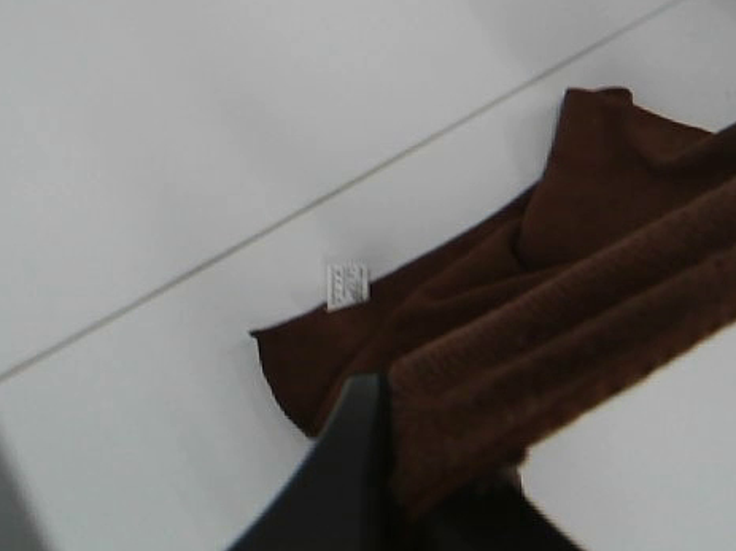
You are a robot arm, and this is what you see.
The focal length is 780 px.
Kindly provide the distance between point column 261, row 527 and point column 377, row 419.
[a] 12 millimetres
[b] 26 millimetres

b

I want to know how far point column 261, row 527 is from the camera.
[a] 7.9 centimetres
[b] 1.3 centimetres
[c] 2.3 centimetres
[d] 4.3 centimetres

a

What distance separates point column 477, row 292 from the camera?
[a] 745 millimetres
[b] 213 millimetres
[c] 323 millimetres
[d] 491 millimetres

d

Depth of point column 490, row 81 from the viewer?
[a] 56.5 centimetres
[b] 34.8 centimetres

a

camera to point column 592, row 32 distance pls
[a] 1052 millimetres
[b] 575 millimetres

b

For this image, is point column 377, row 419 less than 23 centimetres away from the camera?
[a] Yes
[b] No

a

